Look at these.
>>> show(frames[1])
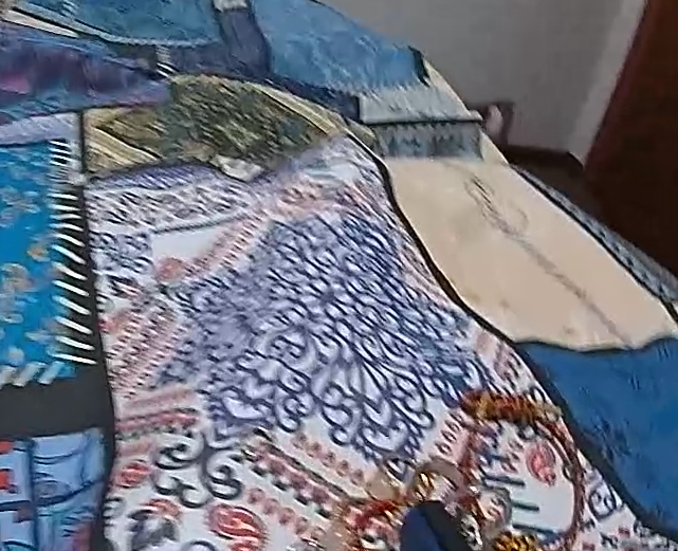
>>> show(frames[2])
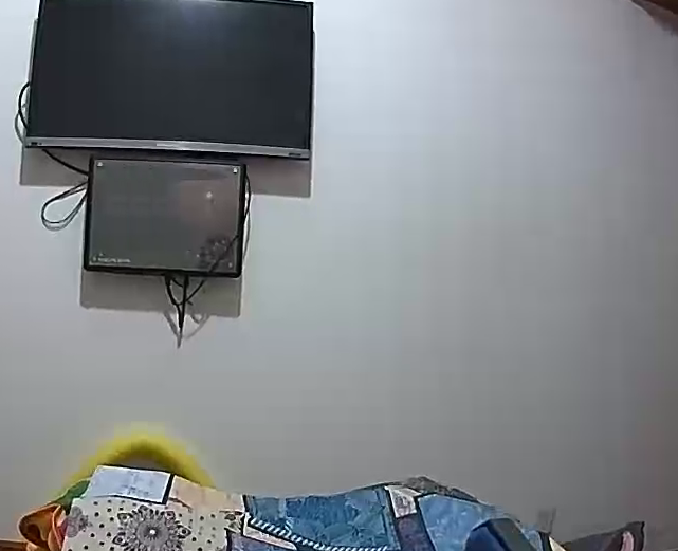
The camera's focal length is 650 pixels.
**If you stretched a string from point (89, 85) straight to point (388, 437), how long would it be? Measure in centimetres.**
125.2cm

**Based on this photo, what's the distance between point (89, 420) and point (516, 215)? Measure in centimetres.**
135.0cm

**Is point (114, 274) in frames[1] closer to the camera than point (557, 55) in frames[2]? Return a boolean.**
True

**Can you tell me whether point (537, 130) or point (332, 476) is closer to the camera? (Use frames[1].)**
Point (332, 476)

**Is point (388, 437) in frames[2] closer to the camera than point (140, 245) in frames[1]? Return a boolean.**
False

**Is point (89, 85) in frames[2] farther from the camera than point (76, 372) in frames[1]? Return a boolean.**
True

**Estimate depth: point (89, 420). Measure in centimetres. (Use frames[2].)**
159.9cm

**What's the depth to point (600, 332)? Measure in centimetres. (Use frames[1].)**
32.1cm

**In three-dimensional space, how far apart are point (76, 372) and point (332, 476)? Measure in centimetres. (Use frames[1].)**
11.8cm

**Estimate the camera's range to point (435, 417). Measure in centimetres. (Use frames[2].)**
183.3cm

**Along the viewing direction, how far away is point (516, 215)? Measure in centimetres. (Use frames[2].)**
189.2cm

